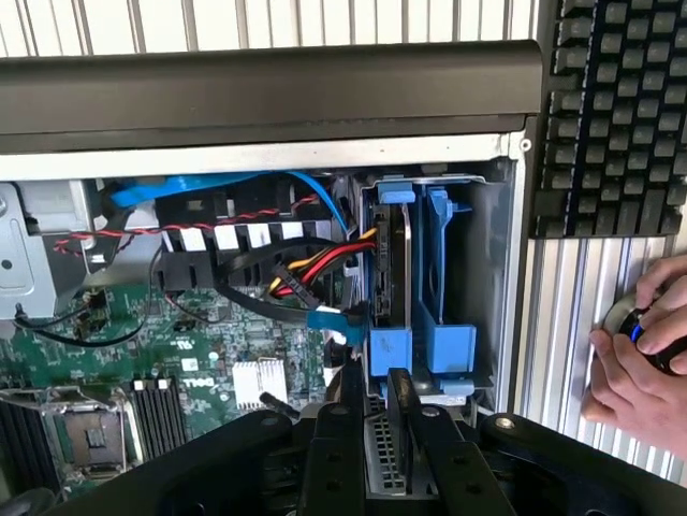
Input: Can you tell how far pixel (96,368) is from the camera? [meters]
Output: approximately 0.369 meters
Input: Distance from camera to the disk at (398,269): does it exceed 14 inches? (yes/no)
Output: no
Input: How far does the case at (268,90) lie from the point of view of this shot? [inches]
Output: approximately 6.7 inches
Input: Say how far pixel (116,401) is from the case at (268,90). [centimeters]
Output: approximately 32.9 centimeters
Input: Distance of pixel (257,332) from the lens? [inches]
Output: approximately 14.4 inches
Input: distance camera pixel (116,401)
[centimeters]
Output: approximately 37.3 centimeters
